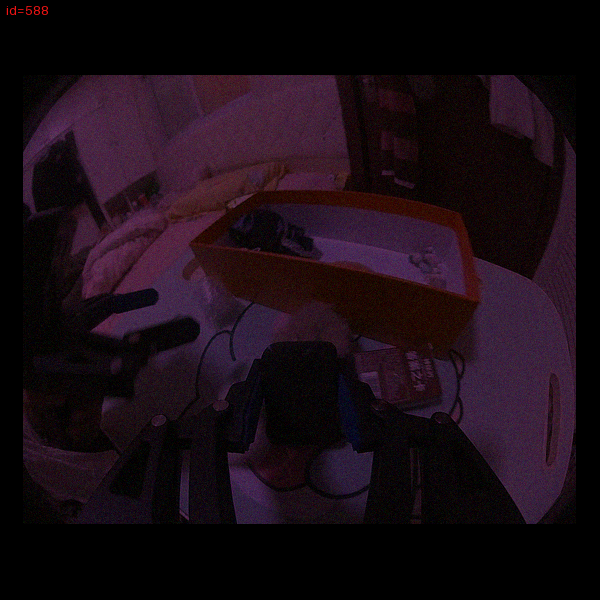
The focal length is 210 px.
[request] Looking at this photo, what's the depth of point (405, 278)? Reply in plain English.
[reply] Looking through the camera, point (405, 278) is about 19.2 cm away.
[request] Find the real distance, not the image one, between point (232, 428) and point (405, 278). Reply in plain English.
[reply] Point (232, 428) and point (405, 278) are 19.6 cm apart.
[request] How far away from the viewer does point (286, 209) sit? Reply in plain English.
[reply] The distance from the camera to point (286, 209) is 25.0 cm.
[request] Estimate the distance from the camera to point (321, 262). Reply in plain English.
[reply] The distance between the lens and point (321, 262) is 12.4 cm.
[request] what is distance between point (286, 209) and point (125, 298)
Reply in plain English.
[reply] The actual distance between point (286, 209) and point (125, 298) is close to 21.3 cm.
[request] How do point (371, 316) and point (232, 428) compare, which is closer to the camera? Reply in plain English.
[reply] Comparing point (371, 316) with point (232, 428), the nearer to the camera is point (232, 428).
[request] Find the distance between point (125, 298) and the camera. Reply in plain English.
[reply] In this image, the depth of point (125, 298) is roughly 15.6 cm.
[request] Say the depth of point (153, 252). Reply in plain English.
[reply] The image puts point (153, 252) at a depth of 67.7 cm.
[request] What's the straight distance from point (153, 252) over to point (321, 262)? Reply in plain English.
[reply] The actual distance between point (153, 252) and point (321, 262) is close to 82.4 cm.
